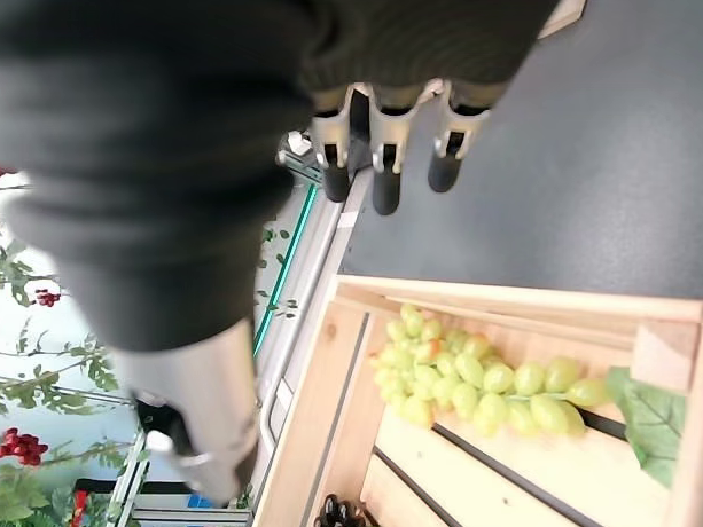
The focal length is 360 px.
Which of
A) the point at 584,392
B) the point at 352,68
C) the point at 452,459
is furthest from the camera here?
the point at 452,459

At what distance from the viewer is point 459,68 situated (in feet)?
0.253

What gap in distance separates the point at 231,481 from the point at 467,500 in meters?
0.301

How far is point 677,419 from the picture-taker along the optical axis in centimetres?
19.5

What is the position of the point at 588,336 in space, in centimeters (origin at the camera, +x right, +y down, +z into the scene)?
(15.4, 4.8, 23.9)

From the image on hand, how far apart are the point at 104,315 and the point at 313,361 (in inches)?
13.79

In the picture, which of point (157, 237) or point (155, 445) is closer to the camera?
point (157, 237)

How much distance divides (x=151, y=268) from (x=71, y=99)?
0.078 feet

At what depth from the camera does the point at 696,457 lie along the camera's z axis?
113 mm

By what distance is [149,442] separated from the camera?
2.97 inches

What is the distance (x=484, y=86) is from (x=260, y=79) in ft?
0.197

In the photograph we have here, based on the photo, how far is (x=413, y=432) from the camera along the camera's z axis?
0.393 metres

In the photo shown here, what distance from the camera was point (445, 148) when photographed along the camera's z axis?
0.157m

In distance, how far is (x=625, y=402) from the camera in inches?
8.63

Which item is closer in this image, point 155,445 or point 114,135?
point 114,135

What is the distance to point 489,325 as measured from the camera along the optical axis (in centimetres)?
34.3

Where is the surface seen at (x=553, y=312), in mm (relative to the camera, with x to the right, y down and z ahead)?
(111, 27, 204)

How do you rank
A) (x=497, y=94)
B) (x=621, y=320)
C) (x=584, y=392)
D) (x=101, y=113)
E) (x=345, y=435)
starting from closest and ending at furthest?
(x=101, y=113), (x=497, y=94), (x=621, y=320), (x=584, y=392), (x=345, y=435)

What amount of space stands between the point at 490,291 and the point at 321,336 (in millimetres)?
220

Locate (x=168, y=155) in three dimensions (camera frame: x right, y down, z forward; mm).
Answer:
(-24, -14, 48)

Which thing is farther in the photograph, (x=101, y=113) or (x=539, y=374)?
(x=539, y=374)

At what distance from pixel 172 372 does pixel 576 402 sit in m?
0.275

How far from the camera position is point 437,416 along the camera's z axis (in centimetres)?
36.8
